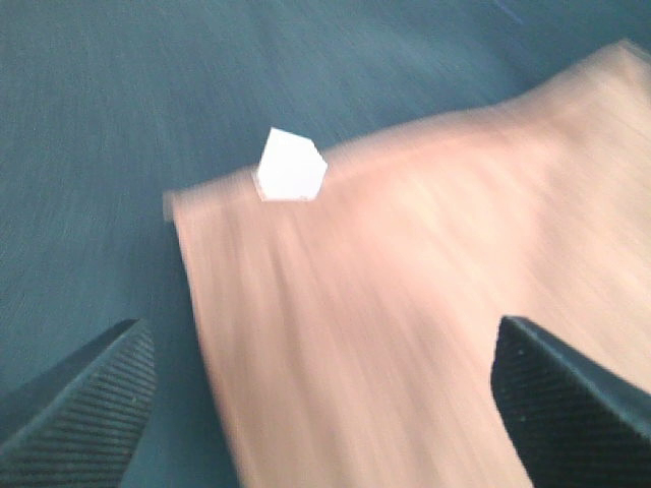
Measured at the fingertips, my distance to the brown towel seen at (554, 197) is 22.6 cm.
